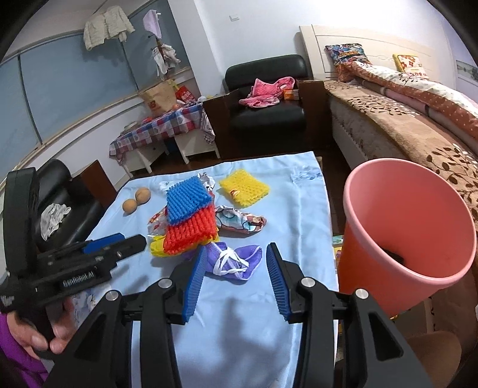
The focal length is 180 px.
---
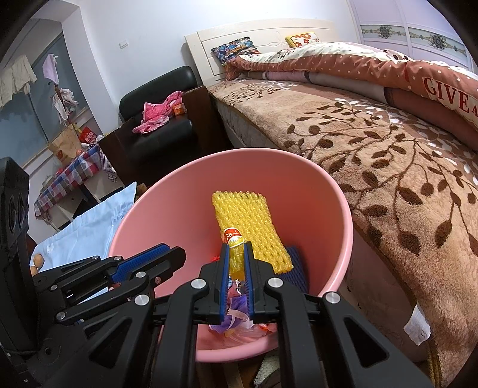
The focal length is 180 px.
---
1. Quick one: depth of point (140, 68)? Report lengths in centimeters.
127.8
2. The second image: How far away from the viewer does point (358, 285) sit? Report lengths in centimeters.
20.3
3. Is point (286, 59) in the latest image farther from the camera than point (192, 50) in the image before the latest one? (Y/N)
N
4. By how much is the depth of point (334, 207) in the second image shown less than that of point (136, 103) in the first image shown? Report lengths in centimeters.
181.7
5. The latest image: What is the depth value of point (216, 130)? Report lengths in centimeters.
121.8
